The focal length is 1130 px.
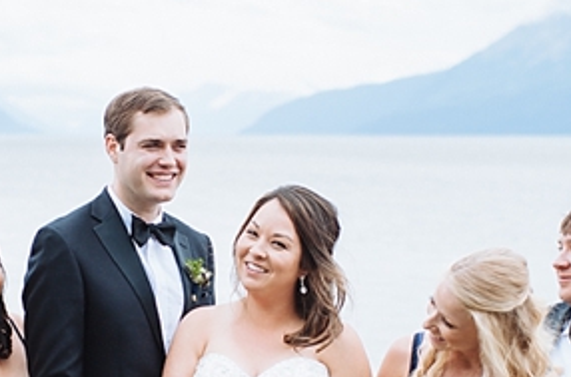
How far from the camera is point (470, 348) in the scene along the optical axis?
449 centimetres

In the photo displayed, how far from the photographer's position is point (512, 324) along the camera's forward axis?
4.41 meters

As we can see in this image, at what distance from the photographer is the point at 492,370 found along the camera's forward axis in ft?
14.3

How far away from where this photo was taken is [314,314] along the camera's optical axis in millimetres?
4849

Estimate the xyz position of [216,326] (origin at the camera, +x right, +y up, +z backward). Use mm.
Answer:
(-300, -600, -4871)

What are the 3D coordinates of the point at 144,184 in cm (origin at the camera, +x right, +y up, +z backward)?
(-63, 2, -499)

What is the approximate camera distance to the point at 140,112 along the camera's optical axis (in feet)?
16.4

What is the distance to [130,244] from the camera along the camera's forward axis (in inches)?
198

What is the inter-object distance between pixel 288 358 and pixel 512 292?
1.00 m

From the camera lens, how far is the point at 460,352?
4536mm

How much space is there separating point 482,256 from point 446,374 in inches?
20.1

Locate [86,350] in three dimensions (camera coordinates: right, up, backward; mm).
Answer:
(-877, -714, -4904)

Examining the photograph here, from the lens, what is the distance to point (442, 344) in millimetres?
4498

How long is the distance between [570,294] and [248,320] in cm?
141

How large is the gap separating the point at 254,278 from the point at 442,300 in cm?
81

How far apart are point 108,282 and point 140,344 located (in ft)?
1.01

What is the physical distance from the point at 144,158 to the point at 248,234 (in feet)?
1.98

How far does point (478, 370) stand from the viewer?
4.54 meters
